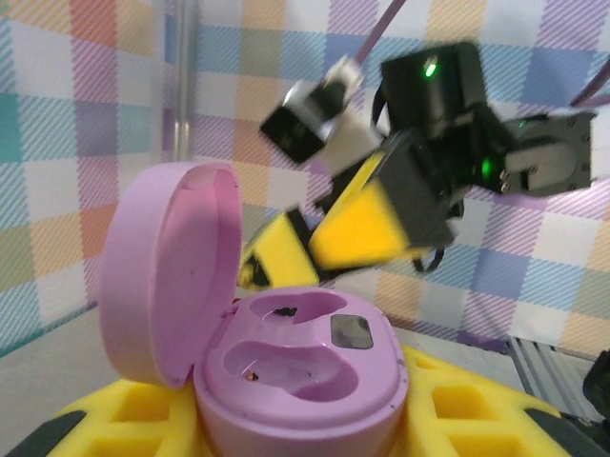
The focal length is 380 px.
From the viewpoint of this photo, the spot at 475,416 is 67 millimeters away.
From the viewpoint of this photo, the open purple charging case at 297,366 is 71 millimeters away.
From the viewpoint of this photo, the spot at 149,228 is 54 millimeters away.
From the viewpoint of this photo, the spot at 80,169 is 602 millimeters away.
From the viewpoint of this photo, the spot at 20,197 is 515 millimeters away.
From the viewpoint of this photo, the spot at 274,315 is 93 millimeters away.
